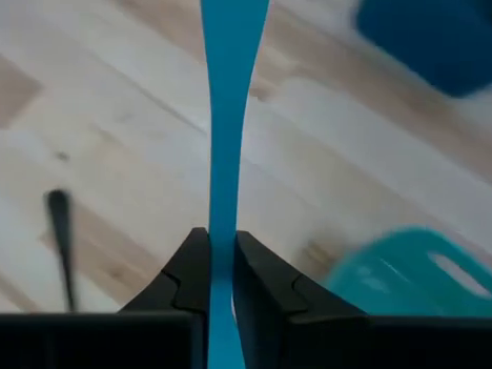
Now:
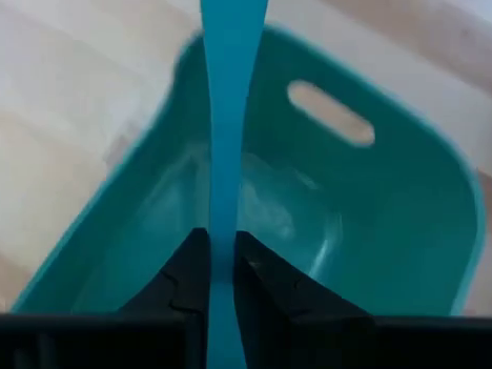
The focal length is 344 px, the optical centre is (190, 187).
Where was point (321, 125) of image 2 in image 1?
[452, 278]
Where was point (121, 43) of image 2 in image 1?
[308, 185]
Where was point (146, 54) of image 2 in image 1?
[324, 194]
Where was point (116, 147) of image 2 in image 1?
[300, 258]
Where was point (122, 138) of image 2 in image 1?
[305, 252]
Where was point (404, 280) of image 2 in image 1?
out of view
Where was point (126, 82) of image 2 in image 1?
[310, 213]
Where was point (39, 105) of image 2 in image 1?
[254, 224]
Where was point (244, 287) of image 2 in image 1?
on the gripper
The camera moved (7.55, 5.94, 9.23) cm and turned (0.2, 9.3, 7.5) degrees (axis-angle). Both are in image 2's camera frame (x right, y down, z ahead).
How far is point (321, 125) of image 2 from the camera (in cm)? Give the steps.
Same point in image 1: (452, 278)
Lens distortion: small
With the camera's turn undone = (452, 278) rotated by (-0.2, -9.3, -7.5) degrees = (381, 242)
Disparity in y = 242 - 125 = 117 px
Pixels from centre = 242 - 187 = 55 px
Depth = (focal length * move down - pixels from centre * move ahead) / disparity = (344 * 5.94 - 55 * 9.23) / 117 = (2043.36 - 507.65) / 117 = 1535.71 / 117 = 13.1 cm
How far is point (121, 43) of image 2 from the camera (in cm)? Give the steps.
Same point in image 1: (308, 185)
Lens distortion: small
With the camera's turn undone = (308, 185) rotated by (-0.2, -9.3, -7.5) degrees = (247, 175)
Disparity in y = 175 - 43 = 132 px
Pixels from centre = 175 - 187 = -12 px
Depth = (focal length * move down - pixels from centre * move ahead) / disparity = (344 * 5.94 - (-12) * 9.23) / 132 = (2043.36 - (-110.76)) / 132 = 2154.12 / 132 = 16.3 cm
